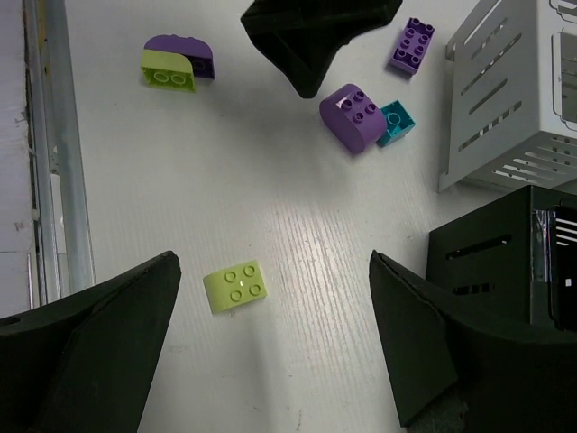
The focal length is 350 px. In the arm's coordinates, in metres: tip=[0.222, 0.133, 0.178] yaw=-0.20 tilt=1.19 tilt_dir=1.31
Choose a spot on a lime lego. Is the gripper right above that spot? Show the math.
Lime lego: at (235, 285)
Spot straight below the gripper: (255, 293)
Gap right in the image ≈ -0.017 m
Gap up in the image ≈ 0.007 m
Image right, in the arm's axes = (cos(yaw), sin(yaw)) = (cos(-0.20), sin(-0.20)) = (0.980, -0.199)
Image up, in the arm's axes = (-sin(yaw), cos(yaw)) = (0.199, 0.980)
Move = gap right * image right + gap up * image up = -0.017 * (0.980, -0.199) + 0.007 * (0.199, 0.980) = (-0.015, 0.010) m
Goal = tip + move = (0.222, 0.133) + (-0.015, 0.010) = (0.207, 0.143) m
Distance to move = sqrt((-0.015)^2 + 0.010^2) = 0.018 m
Lined up (within 0.02 m)? 0.018 < 0.02, so yes
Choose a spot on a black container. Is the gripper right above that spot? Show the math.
Black container: at (505, 262)
Spot straight below the gripper: (255, 293)
Gap right in the image ≈ 0.156 m
Gap up in the image ≈ 0.014 m
Image right, in the arm's axes = (cos(yaw), sin(yaw)) = (cos(-0.20), sin(-0.20)) = (0.980, -0.199)
Image up, in the arm's axes = (-sin(yaw), cos(yaw)) = (0.199, 0.980)
Move = gap right * image right + gap up * image up = 0.156 * (0.980, -0.199) + 0.014 * (0.199, 0.980) = (0.156, -0.017) m
Goal = tip + move = (0.222, 0.133) + (0.156, -0.017) = (0.378, 0.116) m
Distance to move = sqrt(0.156^2 + (-0.017)^2) = 0.157 m
Lined up (within 0.02 m)? 0.157 >= 0.02, so no
